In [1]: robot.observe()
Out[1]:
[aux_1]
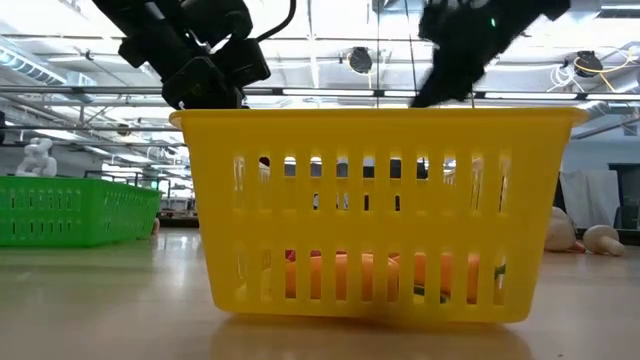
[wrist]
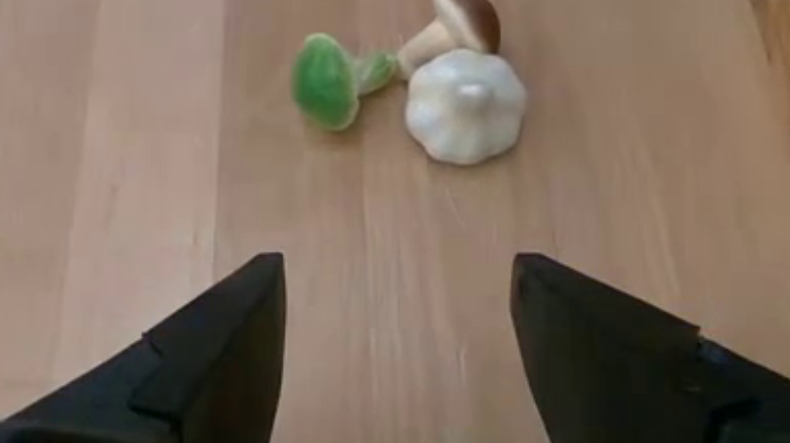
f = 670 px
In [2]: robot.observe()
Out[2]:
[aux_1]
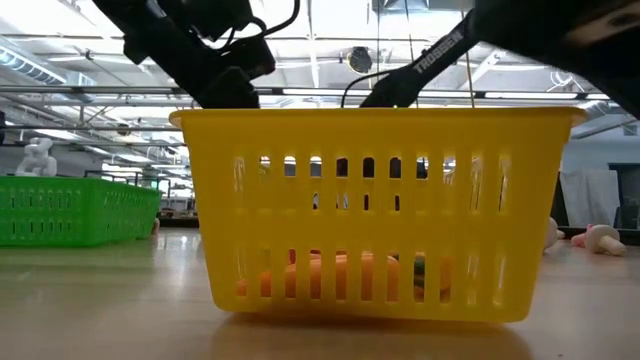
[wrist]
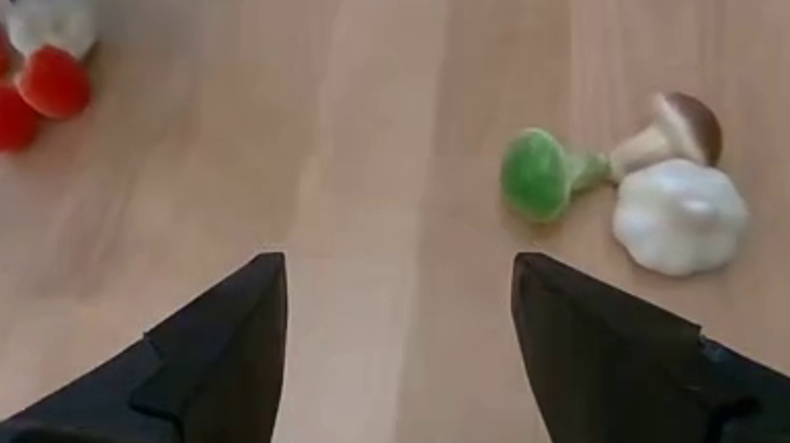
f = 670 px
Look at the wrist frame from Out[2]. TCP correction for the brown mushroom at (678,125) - 4 inches to the right, 0 inches up.
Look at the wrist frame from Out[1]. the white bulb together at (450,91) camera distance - 8 inches.
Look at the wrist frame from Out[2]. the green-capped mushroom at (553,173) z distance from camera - 8 inches.
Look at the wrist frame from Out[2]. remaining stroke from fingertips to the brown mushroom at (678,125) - 4 inches.
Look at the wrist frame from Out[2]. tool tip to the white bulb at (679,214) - 5 inches.
